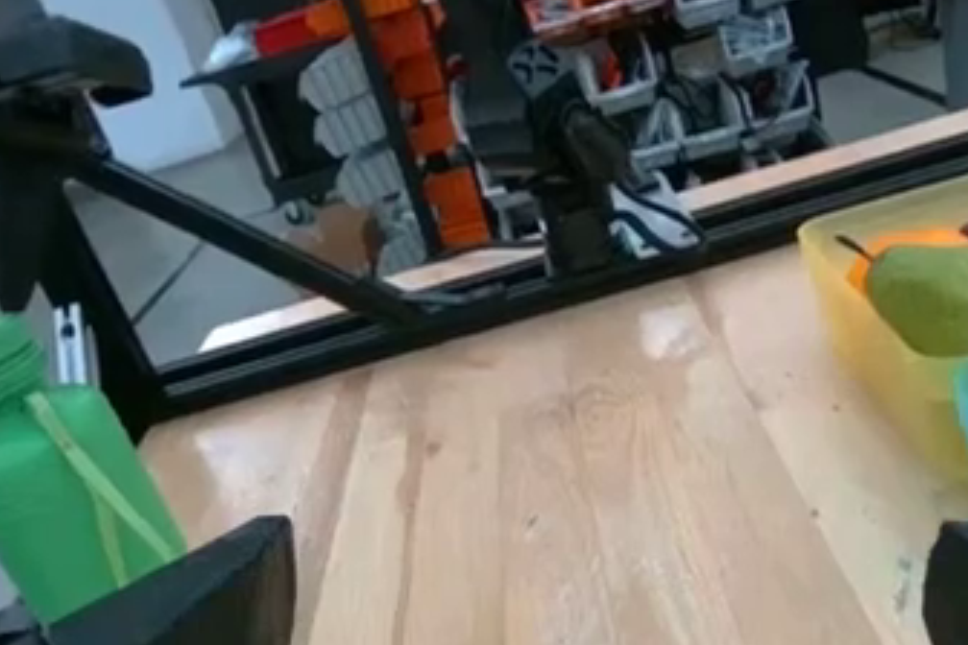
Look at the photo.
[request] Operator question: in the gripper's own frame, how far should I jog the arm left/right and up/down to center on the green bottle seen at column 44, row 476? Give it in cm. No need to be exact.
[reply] 21 to the left, 11 down
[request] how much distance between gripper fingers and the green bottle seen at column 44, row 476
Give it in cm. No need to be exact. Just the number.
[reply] 35
